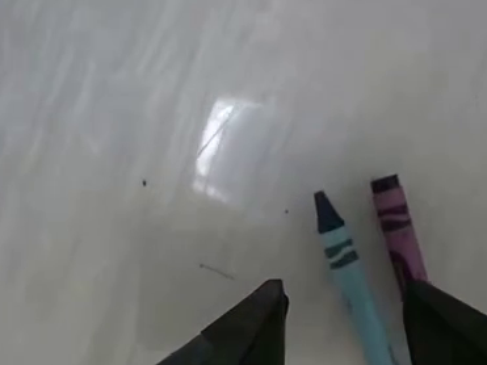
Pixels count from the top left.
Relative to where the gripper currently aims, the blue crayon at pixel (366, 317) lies 0.7 centimeters right and 0.8 centimeters down.
